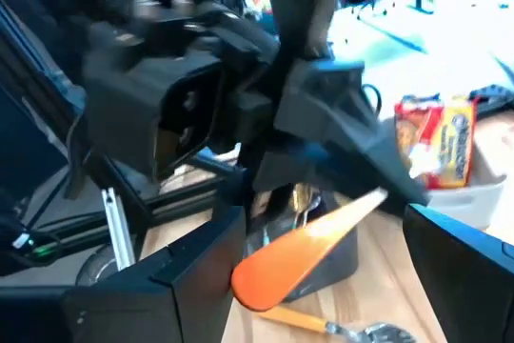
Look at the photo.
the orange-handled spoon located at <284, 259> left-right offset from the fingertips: left: 1.6 cm
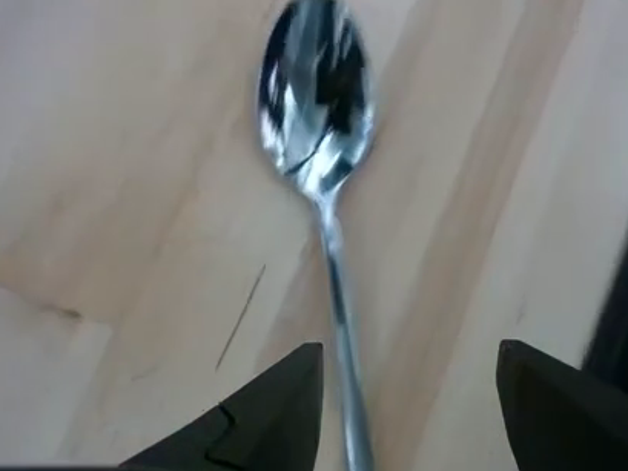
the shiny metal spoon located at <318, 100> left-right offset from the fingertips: left: 2.6 cm
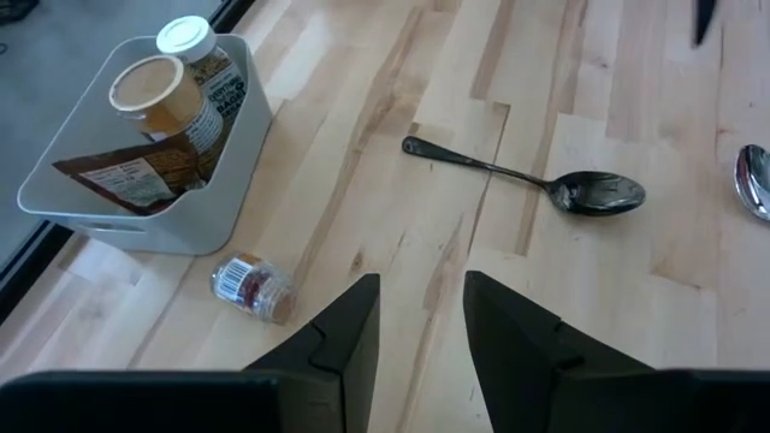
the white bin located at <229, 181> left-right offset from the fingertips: left: 14.8 cm
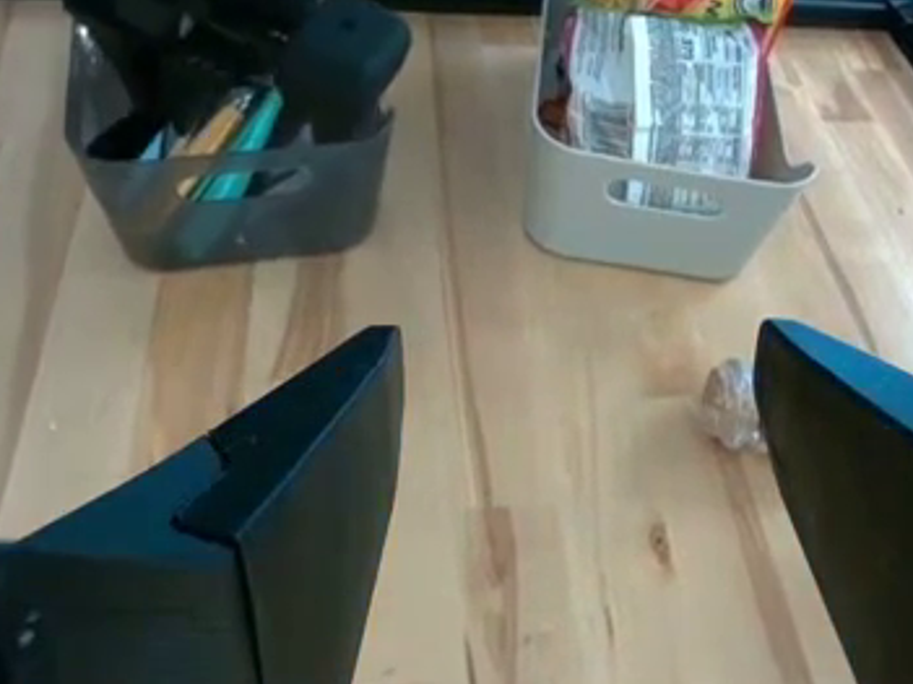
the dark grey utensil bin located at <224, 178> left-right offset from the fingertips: left: 13.8 cm
